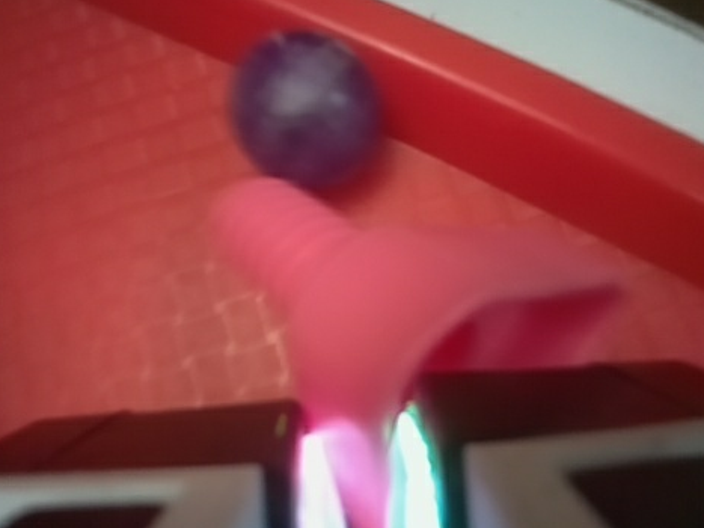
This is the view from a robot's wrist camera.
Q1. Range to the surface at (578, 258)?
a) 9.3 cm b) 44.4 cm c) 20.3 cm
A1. a

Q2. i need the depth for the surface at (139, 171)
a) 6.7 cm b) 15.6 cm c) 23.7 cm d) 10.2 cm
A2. d

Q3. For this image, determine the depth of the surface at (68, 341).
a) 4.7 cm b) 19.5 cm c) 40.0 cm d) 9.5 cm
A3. d

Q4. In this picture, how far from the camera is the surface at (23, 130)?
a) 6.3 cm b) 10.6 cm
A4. b

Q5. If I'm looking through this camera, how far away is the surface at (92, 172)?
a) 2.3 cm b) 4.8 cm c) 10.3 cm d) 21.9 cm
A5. c

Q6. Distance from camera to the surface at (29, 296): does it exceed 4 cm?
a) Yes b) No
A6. a

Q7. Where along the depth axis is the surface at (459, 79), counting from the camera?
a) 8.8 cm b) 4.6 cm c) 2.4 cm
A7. a

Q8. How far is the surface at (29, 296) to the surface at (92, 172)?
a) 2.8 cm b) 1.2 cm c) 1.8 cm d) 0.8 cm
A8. a

